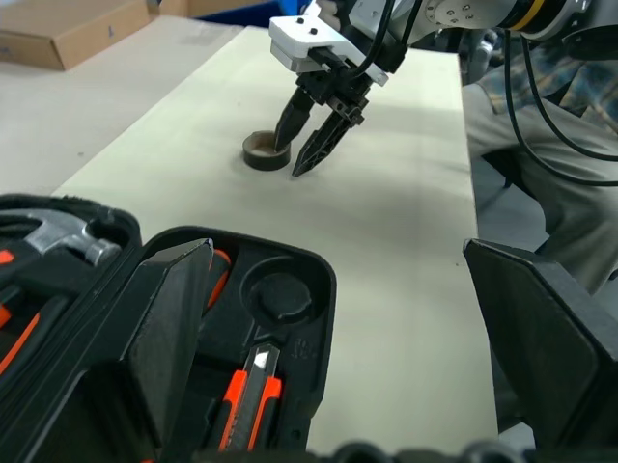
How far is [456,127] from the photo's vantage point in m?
0.468

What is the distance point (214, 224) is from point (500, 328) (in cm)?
26.4

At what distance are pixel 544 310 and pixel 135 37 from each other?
2.473ft

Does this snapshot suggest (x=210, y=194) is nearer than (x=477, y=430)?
No

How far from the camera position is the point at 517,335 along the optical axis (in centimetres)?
7.8

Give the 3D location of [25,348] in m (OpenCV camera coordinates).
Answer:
(-0.151, 0.061, 0.202)

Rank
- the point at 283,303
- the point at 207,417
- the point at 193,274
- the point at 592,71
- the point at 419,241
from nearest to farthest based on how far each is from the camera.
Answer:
1. the point at 193,274
2. the point at 207,417
3. the point at 283,303
4. the point at 419,241
5. the point at 592,71

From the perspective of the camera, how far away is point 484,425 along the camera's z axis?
0.701ft

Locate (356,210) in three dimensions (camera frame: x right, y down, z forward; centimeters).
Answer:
(4.4, -2.1, 34.1)

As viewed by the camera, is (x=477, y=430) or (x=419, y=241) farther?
(x=419, y=241)

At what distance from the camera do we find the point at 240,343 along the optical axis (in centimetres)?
22.0

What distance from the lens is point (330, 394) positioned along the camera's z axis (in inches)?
8.77

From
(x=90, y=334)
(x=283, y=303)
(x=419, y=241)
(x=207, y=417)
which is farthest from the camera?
(x=419, y=241)

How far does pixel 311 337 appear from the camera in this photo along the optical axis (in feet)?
0.744

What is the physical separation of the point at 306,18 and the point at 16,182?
301 mm

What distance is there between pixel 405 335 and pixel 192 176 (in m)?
0.242

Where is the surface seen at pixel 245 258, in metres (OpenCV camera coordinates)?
(-0.043, 0.017, 0.264)

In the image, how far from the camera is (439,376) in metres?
0.233

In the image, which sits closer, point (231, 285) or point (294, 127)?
point (231, 285)

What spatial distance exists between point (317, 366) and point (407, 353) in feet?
0.216

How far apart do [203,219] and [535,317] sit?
28.4 cm

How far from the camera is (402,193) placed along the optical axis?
1.196 feet

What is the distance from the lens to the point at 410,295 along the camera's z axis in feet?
0.906
